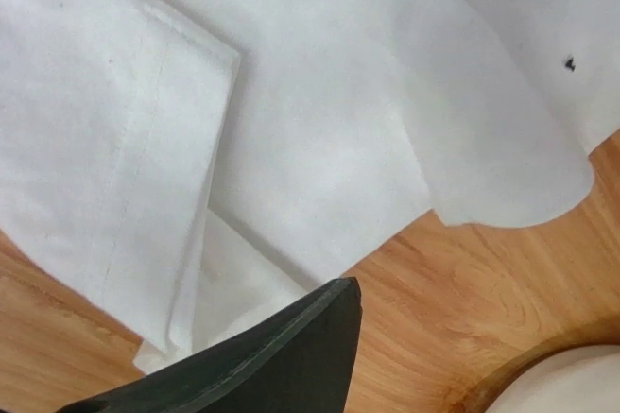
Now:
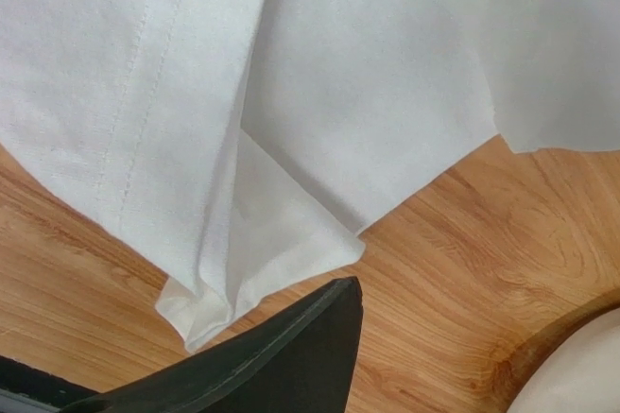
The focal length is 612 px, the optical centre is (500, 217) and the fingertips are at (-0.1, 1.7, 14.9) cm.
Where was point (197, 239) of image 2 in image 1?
[168, 308]
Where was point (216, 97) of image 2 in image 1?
[186, 187]
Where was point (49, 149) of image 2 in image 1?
[44, 236]
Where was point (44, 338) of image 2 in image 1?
[34, 391]
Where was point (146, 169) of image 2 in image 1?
[125, 250]
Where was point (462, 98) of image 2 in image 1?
[401, 179]
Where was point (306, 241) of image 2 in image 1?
[267, 301]
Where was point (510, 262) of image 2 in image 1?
[457, 314]
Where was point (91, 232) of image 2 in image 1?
[77, 300]
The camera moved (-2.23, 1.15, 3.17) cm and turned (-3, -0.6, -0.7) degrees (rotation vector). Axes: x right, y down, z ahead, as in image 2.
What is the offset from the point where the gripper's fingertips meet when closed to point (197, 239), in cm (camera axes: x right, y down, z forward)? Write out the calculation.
Same point in image 1: (168, 308)
Lens distortion: small
With the camera's turn undone = (168, 308) rotated by (3, 0.6, 0.7) degrees = (177, 271)
Disparity in y = 271 - 239 = 32 px
Pixels from centre = 271 - 217 = 54 px
Depth = (focal length * move down - pixels from centre * move ahead) / disparity = (612 * 1.15 - 54 * 3.17) / 32 = (703.8 - 171.18) / 32 = 532.62 / 32 = 16.6 cm
Right of the camera = (x - centre x) * depth / focal length = (197 - 500) * 16.6 / 612 = -8.2 cm
Down from the camera = (y - centre y) * depth / focal length = (239 - 217) * 16.6 / 612 = 0.6 cm
From the fingertips = (right, down, depth) - fingertips = (-8.2, 0.6, 16.6) - (-0.1, 1.7, 14.9) = (-8.1, -1.1, 1.7) cm
If I closed now, would that point be between the fingertips? no
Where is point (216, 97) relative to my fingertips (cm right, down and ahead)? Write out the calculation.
Same point in image 1: (186, 187)
Lens distortion: small
With the camera's turn undone = (186, 187) rotated by (3, 0.6, 0.7) degrees = (193, 151)
Disparity in y = 151 - 97 = 54 px
Pixels from centre = 151 - 217 = -66 px
Depth = (focal length * move down - pixels from centre * move ahead) / disparity = (612 * 1.15 - (-66) * 3.17) / 54 = (703.8 - (-209.22)) / 54 = 913.02 / 54 = 16.9 cm
Right of the camera = (x - centre x) * depth / focal length = (216 - 500) * 16.9 / 612 = -7.8 cm
Down from the camera = (y - centre y) * depth / focal length = (97 - 217) * 16.9 / 612 = -3.3 cm
From the fingertips = (right, down, depth) - fingertips = (-7.8, -3.3, 16.9) - (-0.1, 1.7, 14.9) = (-7.7, -5.0, 2.0) cm
If I closed now, would that point be between the fingertips? no
